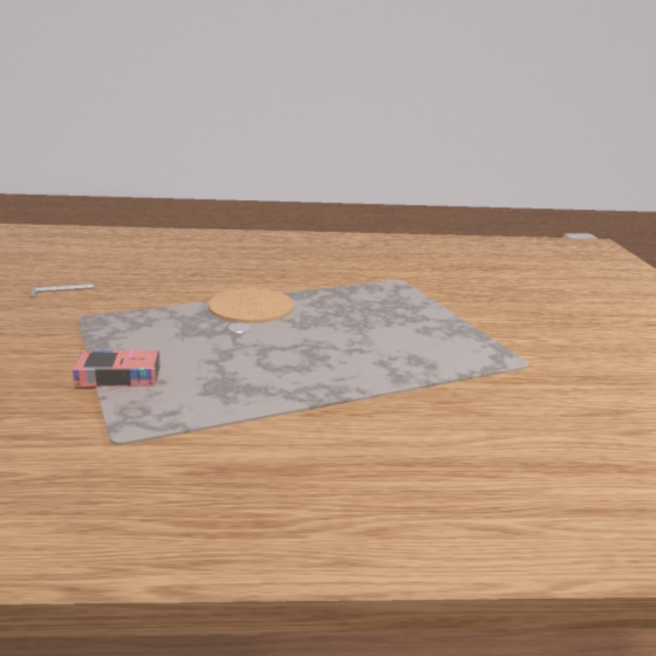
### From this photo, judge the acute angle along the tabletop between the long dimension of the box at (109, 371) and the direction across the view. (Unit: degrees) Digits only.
6

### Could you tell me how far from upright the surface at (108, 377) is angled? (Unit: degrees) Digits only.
0

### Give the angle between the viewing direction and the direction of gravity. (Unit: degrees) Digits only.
66

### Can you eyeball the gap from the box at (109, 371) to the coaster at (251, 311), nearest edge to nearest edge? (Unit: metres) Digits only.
0.113

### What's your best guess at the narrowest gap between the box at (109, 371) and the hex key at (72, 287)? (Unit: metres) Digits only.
0.186

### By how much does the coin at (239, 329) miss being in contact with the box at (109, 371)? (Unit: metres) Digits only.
0.092

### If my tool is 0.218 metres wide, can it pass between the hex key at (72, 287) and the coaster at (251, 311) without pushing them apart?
No

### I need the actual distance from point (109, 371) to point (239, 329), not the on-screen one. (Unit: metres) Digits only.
0.148

